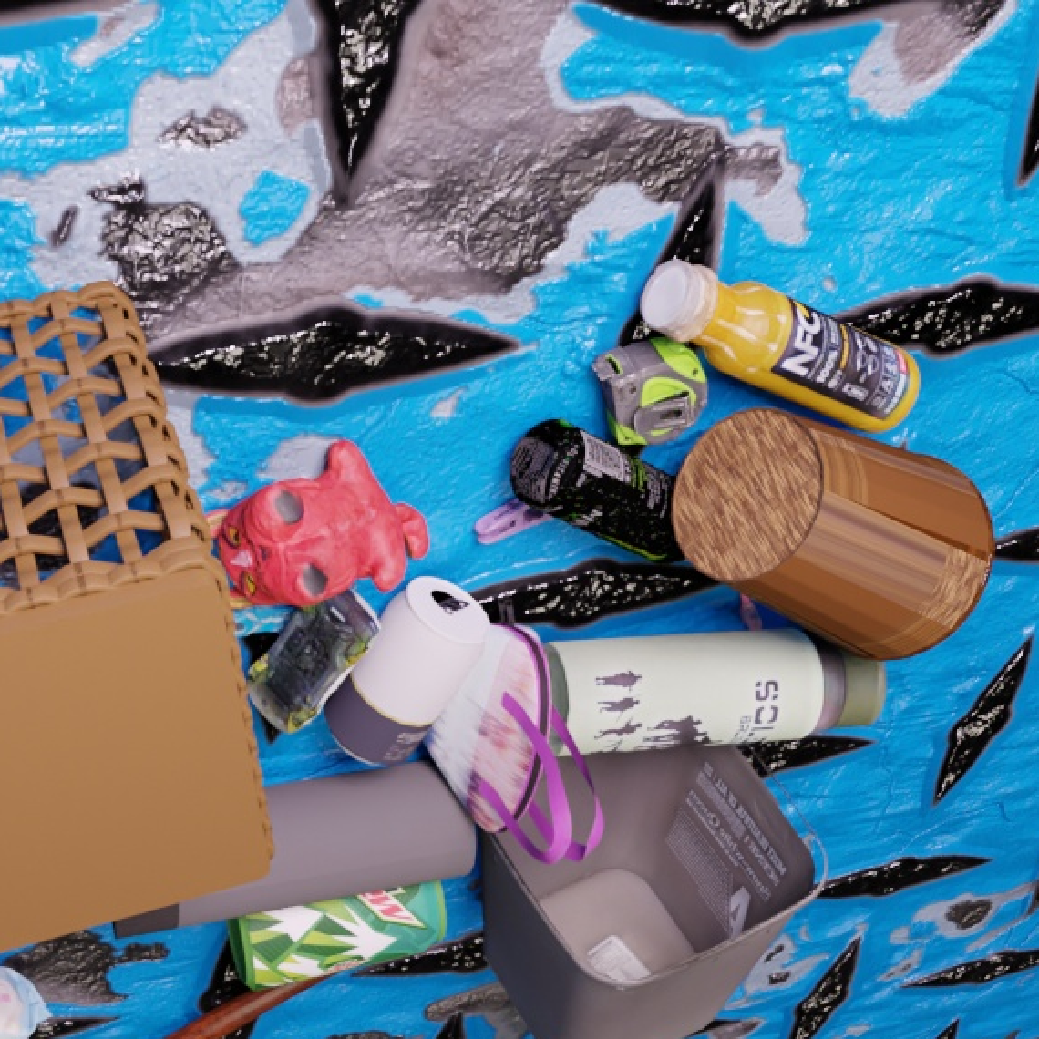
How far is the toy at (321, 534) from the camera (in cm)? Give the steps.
Edge pixels: (245, 602), (405, 502)
Real size across the line of sight ≈ 10.6 cm
Size in the image = √((405 − 245)² + (602 − 502)²) = 189 px
Focal length ≈ 1670 px
Distance = focal length × real size / size in the image = 1670 × 10.6 / 189 = 93.7 cm
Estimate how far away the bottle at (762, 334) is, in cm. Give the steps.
Edge pixels: (646, 285), (914, 404)
Real size across the line of sight ≈ 16.5 cm
Size in the image = √((914 − 646)² + (404 − 285)²) = 293 px
Distance = focal length × real size / size in the image = 1670 × 16.5 / 293 = 94.0 cm
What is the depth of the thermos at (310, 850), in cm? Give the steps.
Edge pixels: (115, 923), (477, 854)
Real size across the line of sight ≈ 24.4 cm
Size in the image = √((477 − 115)² + (923 − 854)²) = 369 px
Distance = focal length × real size / size in the image = 1670 × 24.4 / 369 = 110.4 cm
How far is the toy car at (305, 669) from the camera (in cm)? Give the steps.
Edge pixels: (360, 596), (262, 718)
Real size across the line of sight ≈ 9.4 cm
Size in the image = √((360 − 262)² + (718 − 596)²) = 156 px
Distance = focal length × real size / size in the image = 1670 × 9.4 / 156 = 100.6 cm
